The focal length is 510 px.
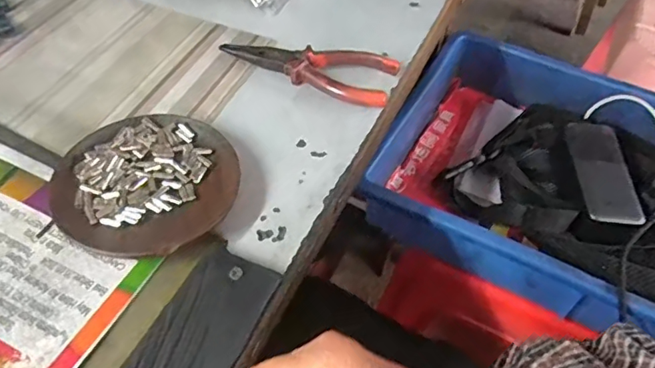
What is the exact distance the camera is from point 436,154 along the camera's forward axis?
23.52 inches

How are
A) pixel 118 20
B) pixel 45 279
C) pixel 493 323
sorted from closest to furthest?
pixel 45 279 < pixel 118 20 < pixel 493 323

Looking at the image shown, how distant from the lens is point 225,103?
398 millimetres

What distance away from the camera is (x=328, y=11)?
0.51 meters

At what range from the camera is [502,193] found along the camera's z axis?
1.779 ft

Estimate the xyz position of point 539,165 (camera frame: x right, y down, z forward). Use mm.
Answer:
(241, -21, 580)

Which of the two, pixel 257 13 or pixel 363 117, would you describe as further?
pixel 257 13

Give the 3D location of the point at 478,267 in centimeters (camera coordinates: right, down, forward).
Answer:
(14.3, 7.9, 48.5)

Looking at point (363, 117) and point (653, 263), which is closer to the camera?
point (363, 117)

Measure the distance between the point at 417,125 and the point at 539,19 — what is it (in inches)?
55.27

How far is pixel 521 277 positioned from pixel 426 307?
121mm

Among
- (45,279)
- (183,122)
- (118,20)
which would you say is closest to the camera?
(45,279)

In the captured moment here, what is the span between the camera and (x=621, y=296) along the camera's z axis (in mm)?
411

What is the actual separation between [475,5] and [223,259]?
1.61 m

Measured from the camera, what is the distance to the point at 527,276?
44.8cm

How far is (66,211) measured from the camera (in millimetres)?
309

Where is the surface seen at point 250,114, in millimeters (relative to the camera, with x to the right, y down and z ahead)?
(-59, -54, 394)

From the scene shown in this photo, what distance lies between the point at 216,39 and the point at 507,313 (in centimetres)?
38.0

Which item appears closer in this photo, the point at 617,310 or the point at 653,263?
the point at 617,310

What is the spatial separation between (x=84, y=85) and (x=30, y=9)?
127mm

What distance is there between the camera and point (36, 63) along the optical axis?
41.7cm

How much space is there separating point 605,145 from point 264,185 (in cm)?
38.8

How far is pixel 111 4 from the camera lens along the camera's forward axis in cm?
47.8
